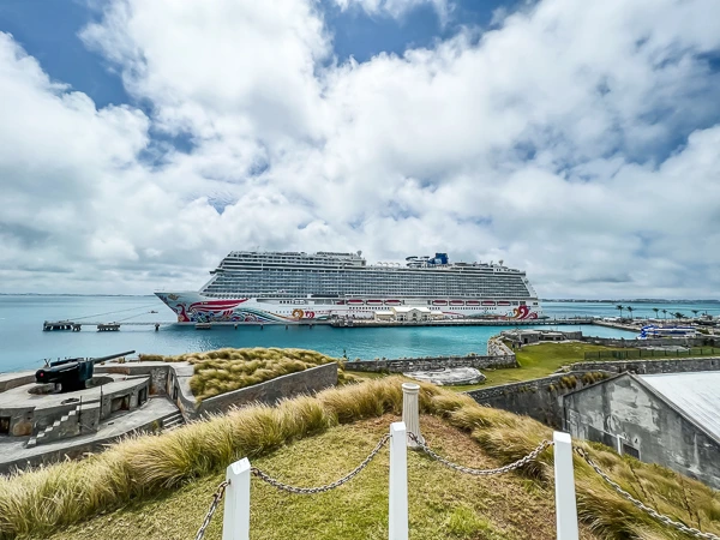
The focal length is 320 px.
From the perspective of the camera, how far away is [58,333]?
3828 centimetres

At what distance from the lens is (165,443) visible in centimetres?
343

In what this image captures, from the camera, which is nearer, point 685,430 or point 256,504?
point 256,504

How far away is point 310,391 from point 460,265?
51.7 metres

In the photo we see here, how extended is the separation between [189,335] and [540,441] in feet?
130

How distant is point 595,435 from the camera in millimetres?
9539

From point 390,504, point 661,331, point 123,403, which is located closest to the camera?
point 390,504

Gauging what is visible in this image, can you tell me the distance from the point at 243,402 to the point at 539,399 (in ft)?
37.8

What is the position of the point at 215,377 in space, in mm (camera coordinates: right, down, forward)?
(-4094, 3041, 8969)

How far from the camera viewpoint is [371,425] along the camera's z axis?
463 cm

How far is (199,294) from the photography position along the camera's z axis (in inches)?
1699

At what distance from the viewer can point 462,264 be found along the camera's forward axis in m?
58.1

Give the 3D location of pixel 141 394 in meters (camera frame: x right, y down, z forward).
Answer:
(-6.51, 3.69, 9.41)

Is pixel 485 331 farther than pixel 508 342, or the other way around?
pixel 485 331

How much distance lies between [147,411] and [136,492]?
7151 mm

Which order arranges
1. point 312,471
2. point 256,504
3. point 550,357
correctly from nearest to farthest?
point 256,504, point 312,471, point 550,357

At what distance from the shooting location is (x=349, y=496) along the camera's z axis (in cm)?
292

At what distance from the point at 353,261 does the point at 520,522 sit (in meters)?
50.3

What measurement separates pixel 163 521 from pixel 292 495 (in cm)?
105

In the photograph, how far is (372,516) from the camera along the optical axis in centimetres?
262

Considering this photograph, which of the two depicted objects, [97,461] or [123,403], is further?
[123,403]

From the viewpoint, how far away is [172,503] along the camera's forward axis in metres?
2.91

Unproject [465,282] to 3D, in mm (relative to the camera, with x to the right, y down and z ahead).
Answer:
(18885, 2266, 56969)
